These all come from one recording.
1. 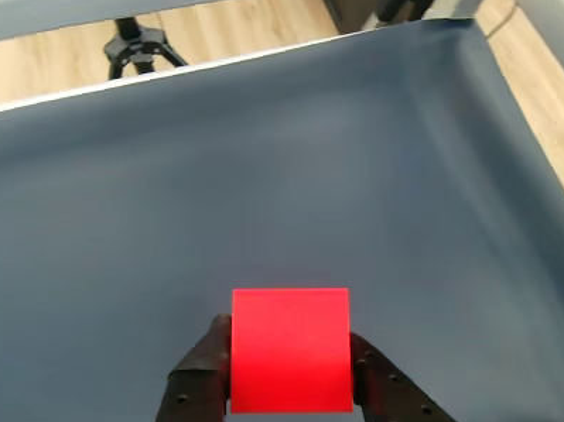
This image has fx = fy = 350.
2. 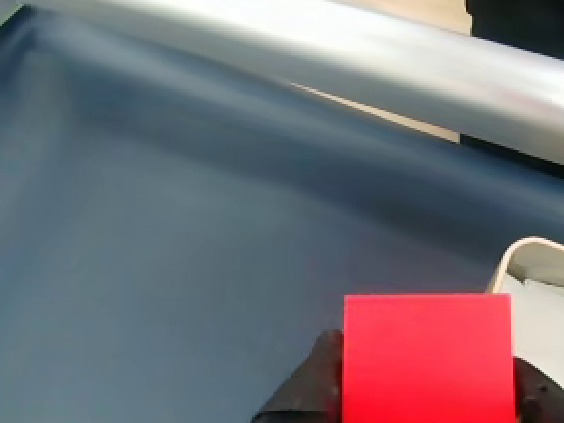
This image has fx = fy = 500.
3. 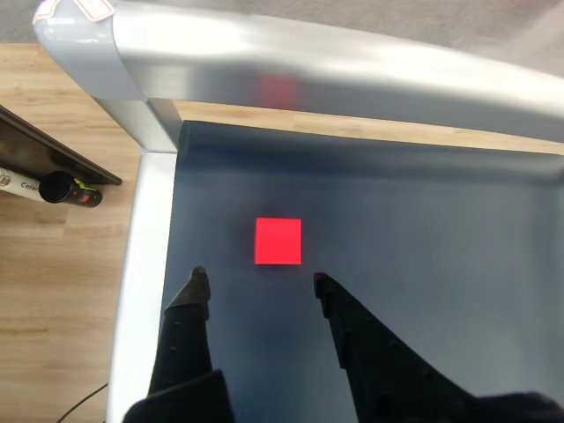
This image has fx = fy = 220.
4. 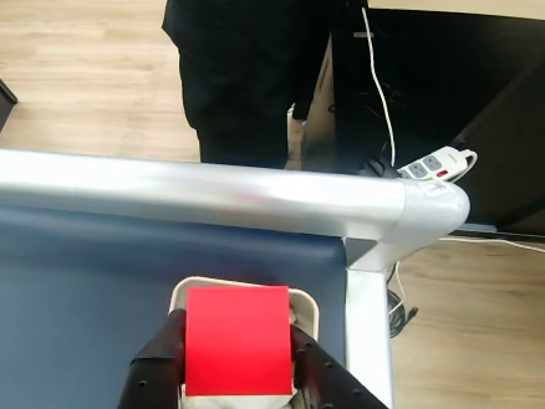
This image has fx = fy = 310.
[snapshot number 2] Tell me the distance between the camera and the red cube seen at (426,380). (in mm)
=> The z-distance from the camera to the red cube seen at (426,380) is 110 mm.
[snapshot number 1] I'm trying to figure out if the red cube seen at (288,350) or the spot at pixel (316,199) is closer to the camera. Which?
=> Between the red cube seen at (288,350) and the spot at pixel (316,199), the one that comes first in depth is the red cube seen at (288,350).
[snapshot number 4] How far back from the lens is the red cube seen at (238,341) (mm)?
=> Seen from the camera, the red cube seen at (238,341) lies at a depth of 108 mm.
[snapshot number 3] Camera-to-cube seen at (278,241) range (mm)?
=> The distance between the lens and the cube seen at (278,241) is 143 mm.
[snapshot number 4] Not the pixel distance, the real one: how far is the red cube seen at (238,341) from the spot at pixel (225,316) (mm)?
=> Going straight from the red cube seen at (238,341) to the spot at pixel (225,316) covers 10 mm.
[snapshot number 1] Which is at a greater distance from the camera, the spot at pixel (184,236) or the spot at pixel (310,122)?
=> Out of the spot at pixel (184,236) and the spot at pixel (310,122), the one further from the camera is the spot at pixel (310,122).
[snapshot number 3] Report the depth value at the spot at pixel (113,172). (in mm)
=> The camera sees the spot at pixel (113,172) at a depth of 934 mm.
